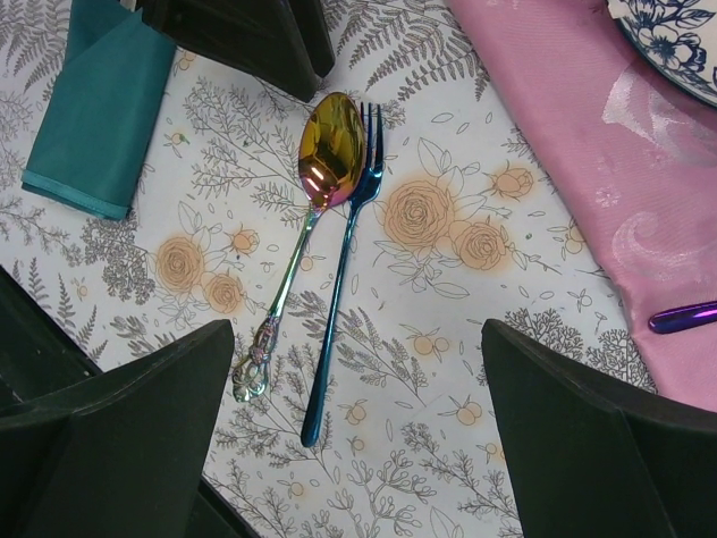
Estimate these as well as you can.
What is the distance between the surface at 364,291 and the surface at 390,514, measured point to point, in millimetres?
139mm

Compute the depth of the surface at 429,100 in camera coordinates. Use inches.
10.3in

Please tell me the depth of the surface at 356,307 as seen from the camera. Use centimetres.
27.6cm

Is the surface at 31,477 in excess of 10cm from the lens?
no

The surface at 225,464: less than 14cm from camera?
no

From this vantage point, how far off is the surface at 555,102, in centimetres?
22.9cm

